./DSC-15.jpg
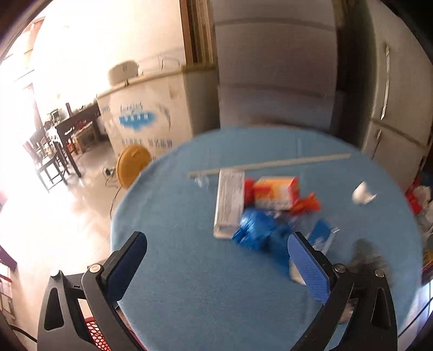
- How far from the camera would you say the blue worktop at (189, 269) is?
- 9.4 inches
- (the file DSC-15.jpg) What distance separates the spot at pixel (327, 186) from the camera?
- 14.0 inches
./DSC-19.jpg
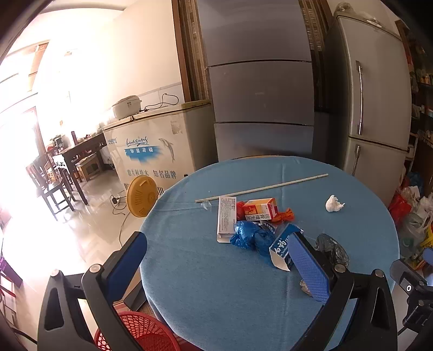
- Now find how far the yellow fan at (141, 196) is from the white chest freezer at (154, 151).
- 15.1 inches
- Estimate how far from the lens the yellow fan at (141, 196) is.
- 45.6 inches
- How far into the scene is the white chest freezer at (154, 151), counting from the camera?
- 50.3 inches
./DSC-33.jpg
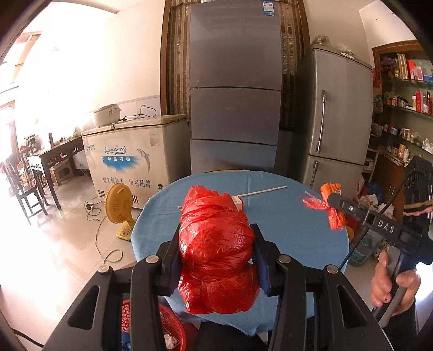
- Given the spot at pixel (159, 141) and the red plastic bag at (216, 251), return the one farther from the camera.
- The spot at pixel (159, 141)
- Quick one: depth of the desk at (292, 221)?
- 23.2 inches
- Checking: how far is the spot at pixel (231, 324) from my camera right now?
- 10.6 inches
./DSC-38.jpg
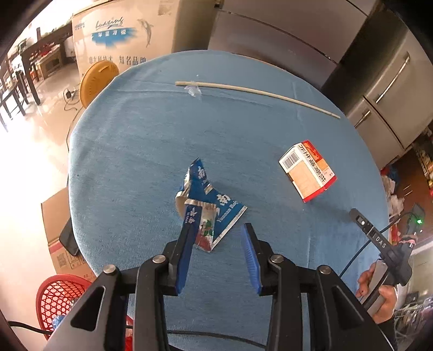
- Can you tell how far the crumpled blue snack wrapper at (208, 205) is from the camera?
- 6.7 inches
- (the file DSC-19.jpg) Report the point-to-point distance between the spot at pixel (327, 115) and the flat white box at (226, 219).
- 55.0 inches
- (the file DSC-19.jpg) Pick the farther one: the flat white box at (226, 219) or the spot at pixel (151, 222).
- The spot at pixel (151, 222)
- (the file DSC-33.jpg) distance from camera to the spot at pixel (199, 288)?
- 3.3 inches
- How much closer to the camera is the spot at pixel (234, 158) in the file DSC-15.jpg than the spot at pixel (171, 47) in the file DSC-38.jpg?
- 7.0 inches
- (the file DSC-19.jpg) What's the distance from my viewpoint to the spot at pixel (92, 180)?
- 98.7 inches
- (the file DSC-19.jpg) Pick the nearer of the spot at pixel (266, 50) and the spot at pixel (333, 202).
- The spot at pixel (333, 202)
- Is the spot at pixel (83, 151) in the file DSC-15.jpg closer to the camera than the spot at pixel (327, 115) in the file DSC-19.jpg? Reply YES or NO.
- NO
